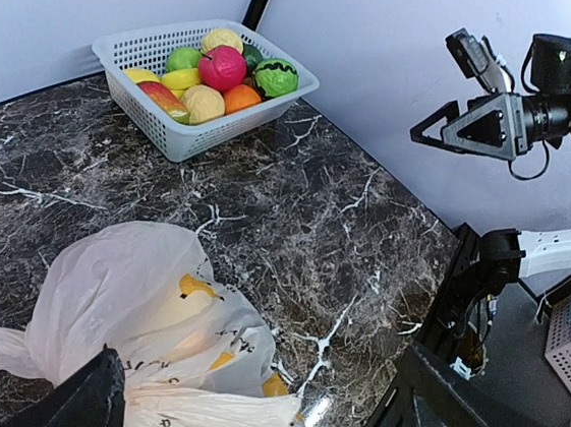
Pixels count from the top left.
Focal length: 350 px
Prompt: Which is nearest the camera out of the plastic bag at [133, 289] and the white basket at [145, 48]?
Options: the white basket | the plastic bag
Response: the plastic bag

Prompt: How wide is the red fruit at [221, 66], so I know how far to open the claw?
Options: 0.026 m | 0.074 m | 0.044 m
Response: 0.074 m

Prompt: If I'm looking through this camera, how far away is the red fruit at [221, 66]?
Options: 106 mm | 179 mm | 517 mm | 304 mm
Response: 517 mm

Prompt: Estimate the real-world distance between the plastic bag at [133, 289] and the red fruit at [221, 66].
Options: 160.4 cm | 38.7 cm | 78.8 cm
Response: 38.7 cm

